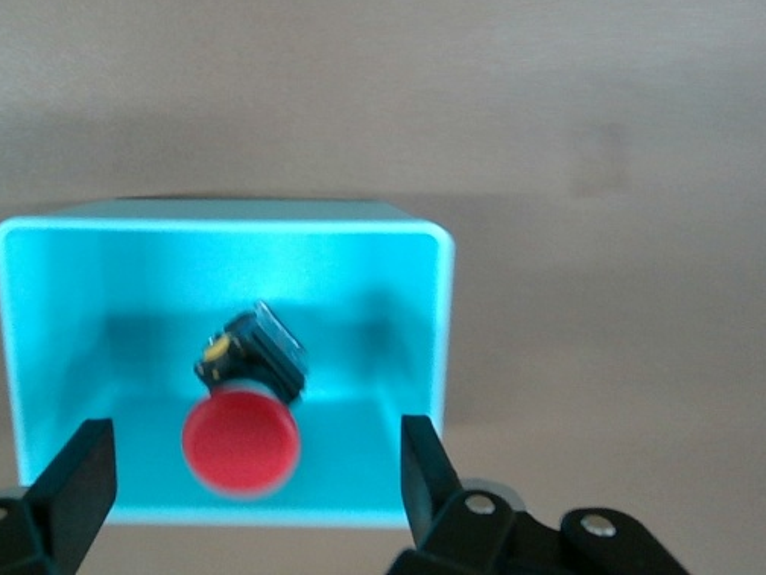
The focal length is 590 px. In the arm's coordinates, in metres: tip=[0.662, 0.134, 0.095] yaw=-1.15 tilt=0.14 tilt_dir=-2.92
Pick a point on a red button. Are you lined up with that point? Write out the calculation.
Red button: pixel (242, 446)
Spot straight below the gripper: (266, 393)
Error right in the picture ≈ -0.008 m
Error up in the picture ≈ -0.016 m
Picture right, in the arm's axes = (cos(yaw), sin(yaw)) = (cos(-1.15), sin(-1.15)) = (0.408, -0.913)
Picture up, in the arm's axes = (-sin(yaw), cos(yaw)) = (0.913, 0.408)
Move = error right * picture right + error up * picture up = -0.008 * (0.408, -0.913) + (-0.016) * (0.913, 0.408) = (-0.018, 0.001) m
New position = tip + move = (0.662, 0.134) + (-0.018, 0.001) = (0.644, 0.135) m
Length of the move = sqrt((-0.018)^2 + 0.001^2) = 0.018 m
Lined up (within 0.02 m)? 0.018 < 0.02, so yes
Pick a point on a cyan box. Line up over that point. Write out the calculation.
Cyan box: pixel (117, 289)
Spot straight below the gripper: (266, 393)
Error right in the picture ≈ -0.071 m
Error up in the picture ≈ 0.010 m
Picture right, in the arm's axes = (cos(yaw), sin(yaw)) = (cos(-1.15), sin(-1.15)) = (0.408, -0.913)
Picture up, in the arm's axes = (-sin(yaw), cos(yaw)) = (0.913, 0.408)
Move = error right * picture right + error up * picture up = -0.071 * (0.408, -0.913) + 0.010 * (0.913, 0.408) = (-0.020, 0.069) m
New position = tip + move = (0.662, 0.134) + (-0.020, 0.069) = (0.642, 0.203) m
Length of the move = sqrt((-0.020)^2 + 0.069^2) = 0.072 m
Already lined up (within 0.02 m)? 0.072 >= 0.02, so no
